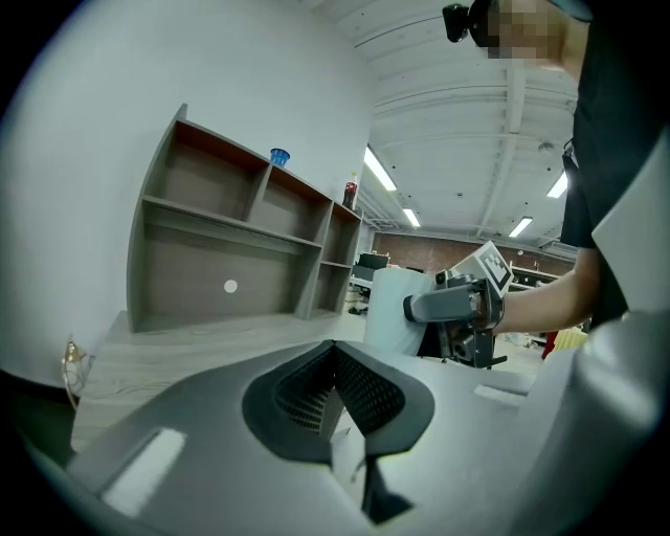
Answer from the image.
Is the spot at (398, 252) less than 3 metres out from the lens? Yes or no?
No.
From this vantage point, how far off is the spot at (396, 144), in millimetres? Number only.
2028
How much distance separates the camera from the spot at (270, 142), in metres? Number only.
0.535
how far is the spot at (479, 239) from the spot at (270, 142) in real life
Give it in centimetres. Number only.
586.4
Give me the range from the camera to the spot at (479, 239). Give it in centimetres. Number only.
389.5
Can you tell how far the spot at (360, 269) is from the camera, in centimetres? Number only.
314.5
